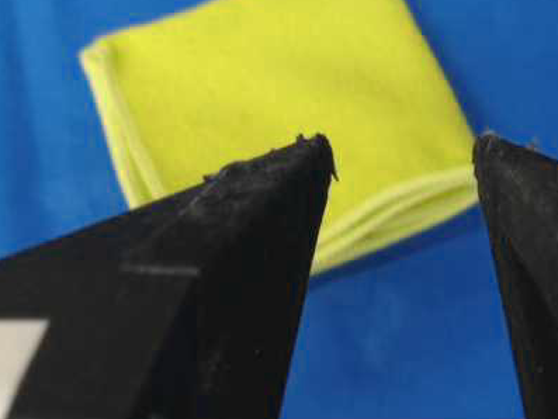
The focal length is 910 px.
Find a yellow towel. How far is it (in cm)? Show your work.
Pixel: (204, 87)
Opposite edges: (120, 184), (443, 76)
Apparent size = √((443 − 120)² + (184 − 76)²) = 341 px
Actual size ≈ 15.1 cm
Distance from the camera = focal length × actual size / apparent size = 910 × 15.1 / 341 = 40.3 cm
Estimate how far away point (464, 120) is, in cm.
41.5
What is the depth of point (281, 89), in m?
0.420
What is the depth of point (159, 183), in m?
0.392
